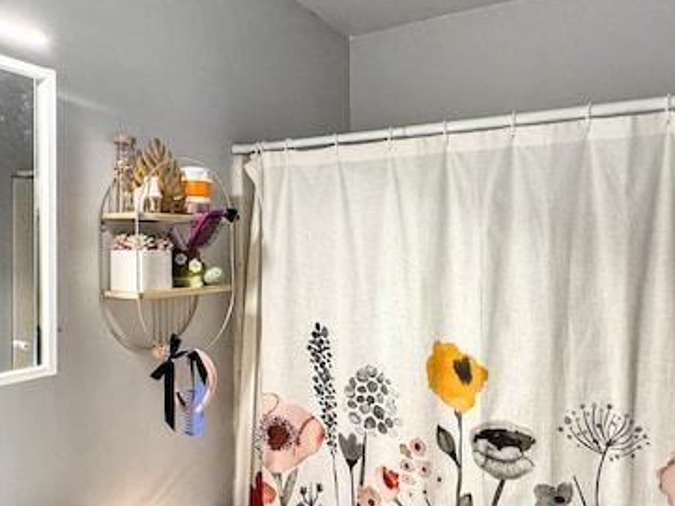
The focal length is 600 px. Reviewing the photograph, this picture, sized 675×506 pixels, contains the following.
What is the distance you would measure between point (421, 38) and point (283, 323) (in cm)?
138

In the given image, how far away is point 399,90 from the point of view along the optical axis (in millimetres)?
2554

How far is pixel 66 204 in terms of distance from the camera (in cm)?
131

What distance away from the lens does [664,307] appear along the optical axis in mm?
1373

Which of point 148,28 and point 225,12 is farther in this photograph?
point 225,12

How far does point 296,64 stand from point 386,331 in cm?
111

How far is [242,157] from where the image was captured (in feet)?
6.16

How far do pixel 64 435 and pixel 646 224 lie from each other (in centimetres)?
138

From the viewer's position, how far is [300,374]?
5.72 feet

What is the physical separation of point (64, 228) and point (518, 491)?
4.10ft

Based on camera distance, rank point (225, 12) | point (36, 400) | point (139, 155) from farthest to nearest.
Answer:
point (225, 12) > point (139, 155) > point (36, 400)

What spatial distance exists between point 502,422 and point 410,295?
40 centimetres

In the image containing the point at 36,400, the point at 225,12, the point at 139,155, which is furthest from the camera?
the point at 225,12

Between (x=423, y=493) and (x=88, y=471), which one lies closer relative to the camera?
(x=88, y=471)

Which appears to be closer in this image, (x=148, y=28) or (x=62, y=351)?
(x=62, y=351)

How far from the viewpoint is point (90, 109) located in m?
1.39

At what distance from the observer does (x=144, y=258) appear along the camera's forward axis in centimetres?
135

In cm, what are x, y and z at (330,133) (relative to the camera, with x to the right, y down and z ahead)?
(-4, -47, 248)

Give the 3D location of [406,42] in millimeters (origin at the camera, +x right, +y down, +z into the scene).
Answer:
(262, -829, 2547)

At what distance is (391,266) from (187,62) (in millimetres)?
794

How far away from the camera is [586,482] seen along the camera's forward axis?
1426 mm

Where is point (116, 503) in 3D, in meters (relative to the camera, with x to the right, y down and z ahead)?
(-0.55, 0.62, 1.39)

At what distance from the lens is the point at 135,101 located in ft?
4.96
